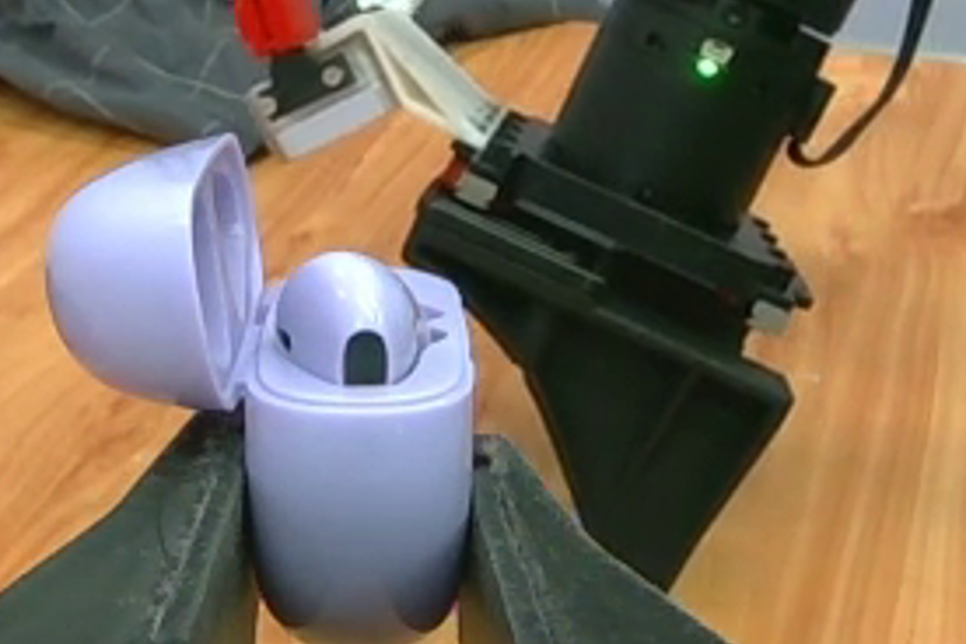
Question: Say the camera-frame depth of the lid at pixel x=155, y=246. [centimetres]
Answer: 11.3 cm.

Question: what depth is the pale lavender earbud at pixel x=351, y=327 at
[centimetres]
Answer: 11.6 cm.

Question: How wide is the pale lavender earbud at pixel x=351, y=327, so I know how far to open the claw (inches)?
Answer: 0.5 in.

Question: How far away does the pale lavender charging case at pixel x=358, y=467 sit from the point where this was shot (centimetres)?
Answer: 11.1 cm.

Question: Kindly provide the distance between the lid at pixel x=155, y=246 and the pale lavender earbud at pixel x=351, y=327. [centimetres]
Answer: 1.8 cm.

